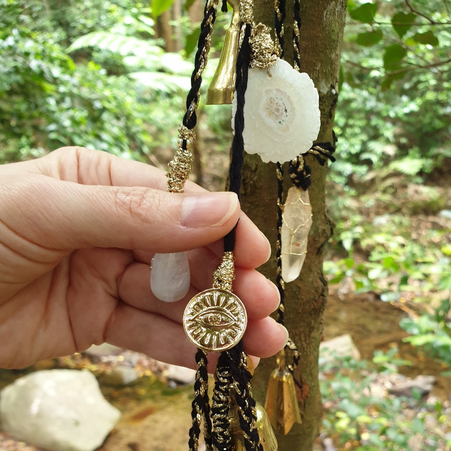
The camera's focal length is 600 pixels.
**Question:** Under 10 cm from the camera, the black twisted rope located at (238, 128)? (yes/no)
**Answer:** no

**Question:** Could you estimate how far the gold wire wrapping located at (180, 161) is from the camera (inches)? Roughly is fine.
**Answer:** Close to 9 in.

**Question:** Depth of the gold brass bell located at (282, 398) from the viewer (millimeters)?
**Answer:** About 279 mm.

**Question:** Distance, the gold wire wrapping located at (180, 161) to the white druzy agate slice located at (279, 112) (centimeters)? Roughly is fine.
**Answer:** My estimate is 5 cm.

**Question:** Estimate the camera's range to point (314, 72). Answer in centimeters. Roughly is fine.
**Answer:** It's roughly 27 cm from the lens.

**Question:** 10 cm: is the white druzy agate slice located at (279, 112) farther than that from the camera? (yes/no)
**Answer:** yes

